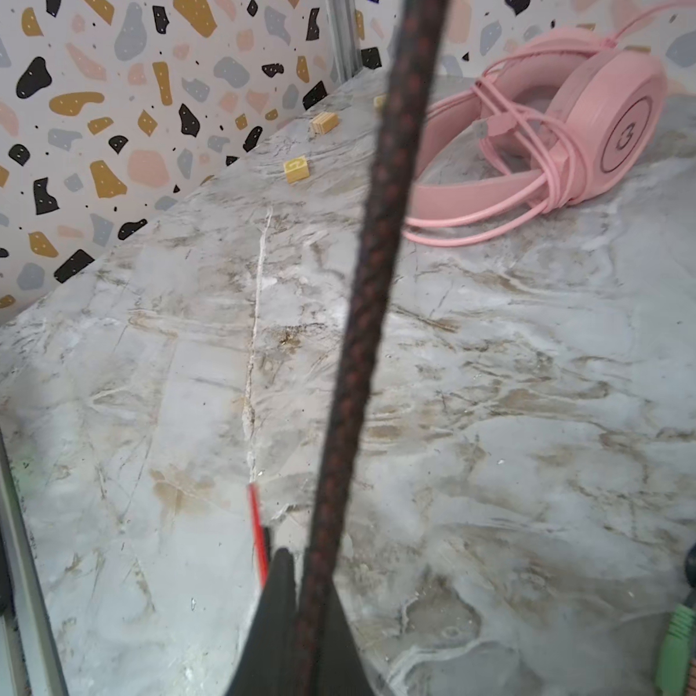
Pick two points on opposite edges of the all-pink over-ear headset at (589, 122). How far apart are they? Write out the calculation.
Physical size ≈ 13.3 cm
Edges: (538, 36), (621, 177)
Size in pixels = sqrt((621 - 538)^2 + (177 - 36)^2) = 164 px
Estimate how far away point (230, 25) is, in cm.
58.0
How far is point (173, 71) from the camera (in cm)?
55.9
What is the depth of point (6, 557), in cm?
28.9
